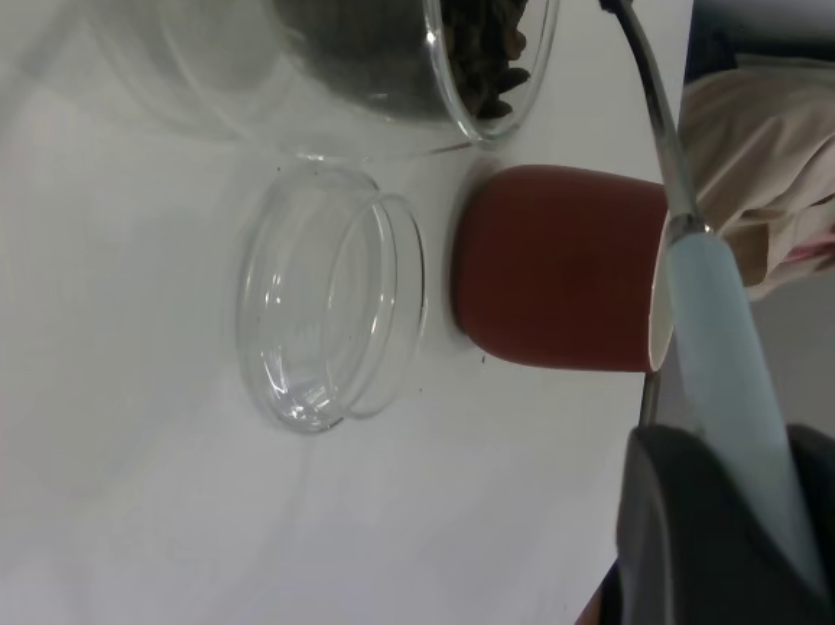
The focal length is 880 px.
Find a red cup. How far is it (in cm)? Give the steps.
Position in the image: (561, 279)
Opposite edges: (559, 367), (566, 168)
Apparent size = sqrt((566 - 559)^2 + (367 - 168)^2) = 199 px
Actual size: about 8.8 cm
Distance from the camera = focal length * actual size / apparent size = 880 * 8.8 / 199 = 38.9 cm
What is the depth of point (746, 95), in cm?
102.1
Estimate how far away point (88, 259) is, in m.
0.206
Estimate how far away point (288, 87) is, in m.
0.263
